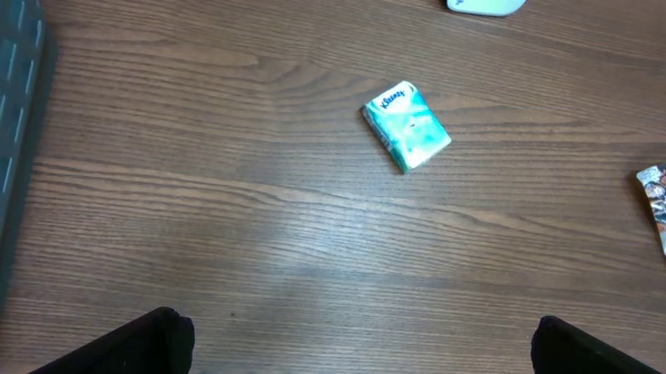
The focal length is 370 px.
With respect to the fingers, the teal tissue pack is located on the right.
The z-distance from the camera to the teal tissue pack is 0.337 m.
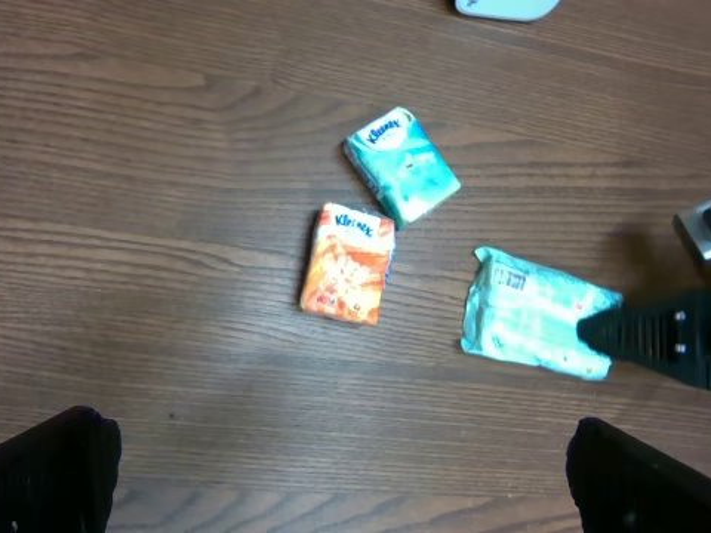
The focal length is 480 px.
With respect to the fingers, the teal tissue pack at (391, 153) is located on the right.
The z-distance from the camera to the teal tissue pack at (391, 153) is 0.338 m.
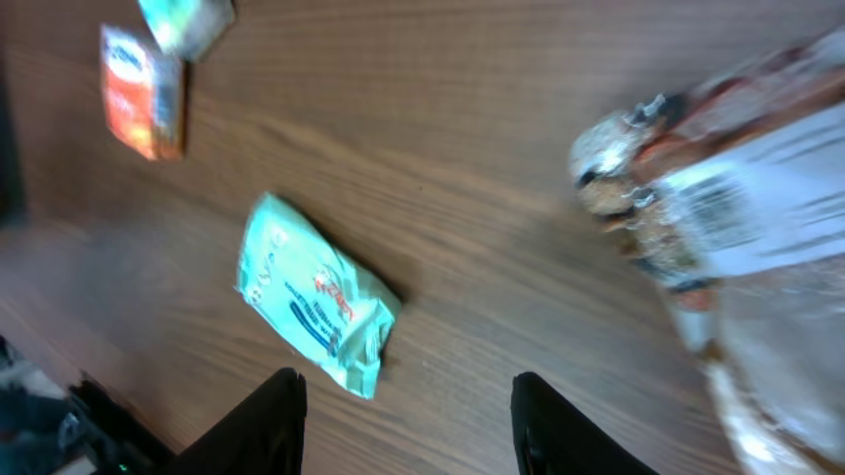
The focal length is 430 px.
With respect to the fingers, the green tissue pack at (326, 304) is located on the left.
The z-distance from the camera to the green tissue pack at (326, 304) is 0.244 m.
